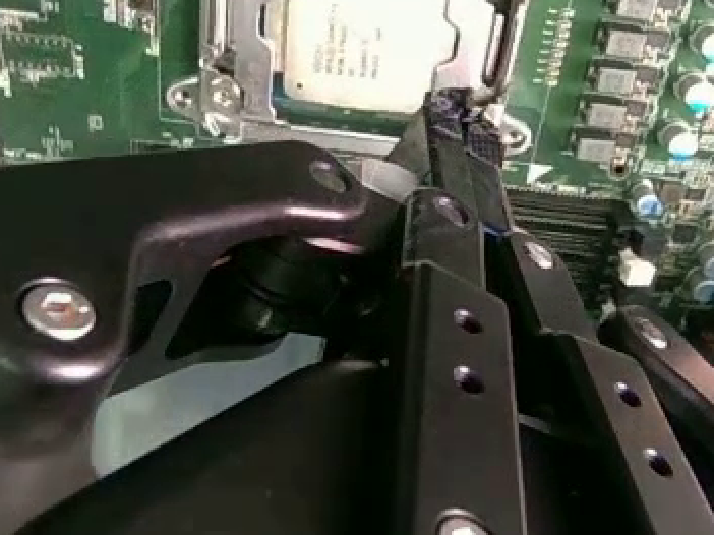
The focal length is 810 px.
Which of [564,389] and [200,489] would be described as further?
[564,389]

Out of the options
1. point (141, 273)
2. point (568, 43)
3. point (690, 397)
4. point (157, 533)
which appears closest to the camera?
point (157, 533)

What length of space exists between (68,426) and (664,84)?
19.0 cm

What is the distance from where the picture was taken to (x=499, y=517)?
69 mm

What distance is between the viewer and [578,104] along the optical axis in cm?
21.8

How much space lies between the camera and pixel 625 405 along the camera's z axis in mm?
93

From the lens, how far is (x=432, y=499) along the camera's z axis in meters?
0.068

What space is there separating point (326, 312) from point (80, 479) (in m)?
0.049

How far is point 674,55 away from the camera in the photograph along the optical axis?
20.9cm

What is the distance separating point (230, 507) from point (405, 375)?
0.023 metres

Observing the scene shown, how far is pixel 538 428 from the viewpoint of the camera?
3.76 inches

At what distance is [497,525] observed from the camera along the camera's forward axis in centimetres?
6.8

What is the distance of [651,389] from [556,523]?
27 mm

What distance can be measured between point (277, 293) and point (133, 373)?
2.2cm

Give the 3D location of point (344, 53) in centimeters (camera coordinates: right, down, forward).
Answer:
(-0.3, -5.6, 20.6)

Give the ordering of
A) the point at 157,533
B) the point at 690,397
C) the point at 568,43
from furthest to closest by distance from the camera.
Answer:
the point at 568,43 → the point at 690,397 → the point at 157,533

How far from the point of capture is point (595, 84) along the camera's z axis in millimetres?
210

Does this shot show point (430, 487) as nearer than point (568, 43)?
Yes

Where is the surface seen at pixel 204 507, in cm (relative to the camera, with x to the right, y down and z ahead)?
(-1.2, 1.9, 6.7)

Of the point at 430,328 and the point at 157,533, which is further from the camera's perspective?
the point at 430,328

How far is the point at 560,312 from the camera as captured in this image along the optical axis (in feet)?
0.367

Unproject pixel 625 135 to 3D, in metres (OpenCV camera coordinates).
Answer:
(0.076, -0.037, 0.222)

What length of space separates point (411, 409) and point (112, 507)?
28mm
